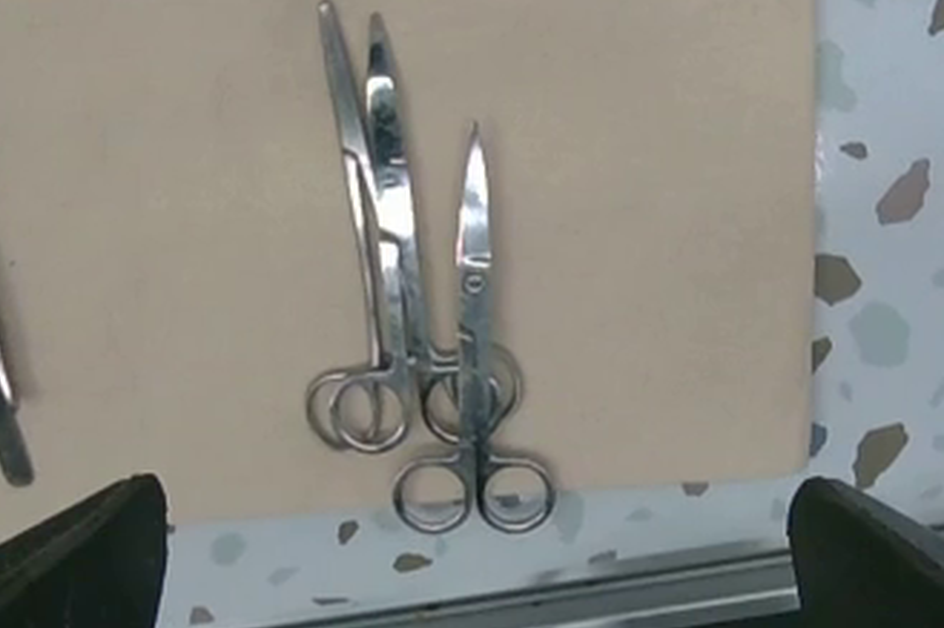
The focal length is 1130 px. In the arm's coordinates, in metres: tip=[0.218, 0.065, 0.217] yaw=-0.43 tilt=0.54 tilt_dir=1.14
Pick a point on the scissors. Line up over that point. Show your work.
Scissors: at (494, 483)
Where the gripper would land: (481, 209)
Error right in the picture ≈ 0.004 m
Error up in the picture ≈ -0.094 m
Picture right, in the arm's axes = (cos(yaw), sin(yaw)) = (cos(-0.43), sin(-0.43)) = (0.909, -0.417)
Picture up, in the arm's axes = (-sin(yaw), cos(yaw)) = (0.417, 0.909)
Move = error right × picture right + error up × picture up = 0.004 × (0.909, -0.417) + (-0.094) × (0.417, 0.909) = (-0.036, -0.087) m
Target = tip + move = (0.218, 0.065) + (-0.036, -0.087) = (0.182, -0.022) m
Distance to move = √((-0.036)² + (-0.087)²) = 0.094 m
Already lined up (within 0.02 m)? 0.094 ≥ 0.02, so no
